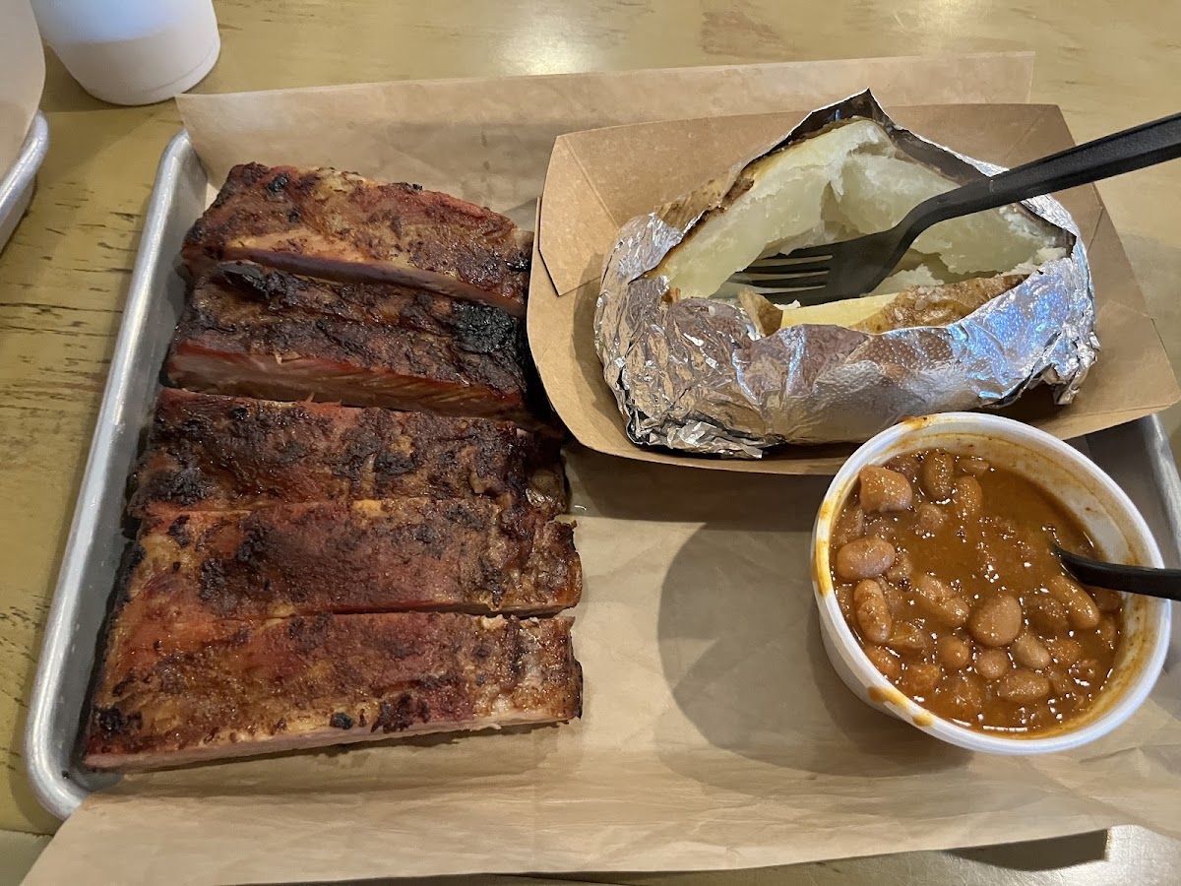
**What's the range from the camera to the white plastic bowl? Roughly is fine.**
Around 27 centimetres.

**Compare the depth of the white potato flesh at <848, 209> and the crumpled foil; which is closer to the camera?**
The crumpled foil.

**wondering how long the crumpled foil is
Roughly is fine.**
Around 14 centimetres.

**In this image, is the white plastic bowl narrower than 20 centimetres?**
Yes.

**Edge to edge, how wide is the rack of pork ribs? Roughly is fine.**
Around 12 centimetres.

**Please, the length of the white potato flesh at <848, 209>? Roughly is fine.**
Around 10 centimetres.

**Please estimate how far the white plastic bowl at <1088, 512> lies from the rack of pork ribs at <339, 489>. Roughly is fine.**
Around 20 centimetres.

